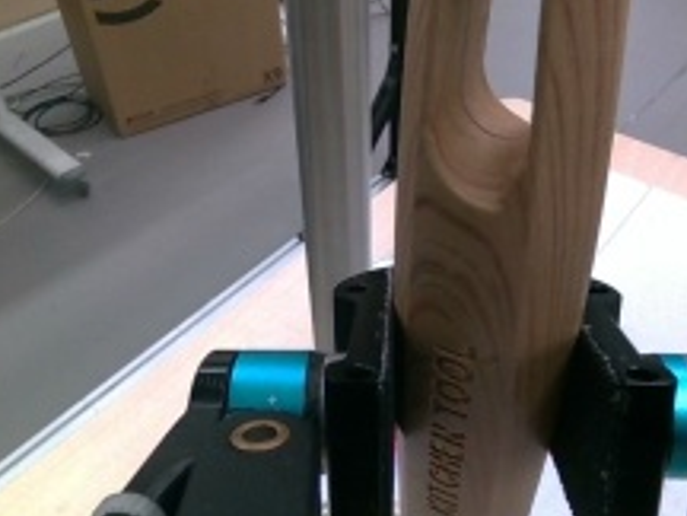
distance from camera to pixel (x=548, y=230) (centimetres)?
7.7 centimetres
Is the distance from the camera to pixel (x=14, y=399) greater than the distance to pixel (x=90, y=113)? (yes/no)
no
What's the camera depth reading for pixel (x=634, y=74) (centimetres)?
209.2 centimetres
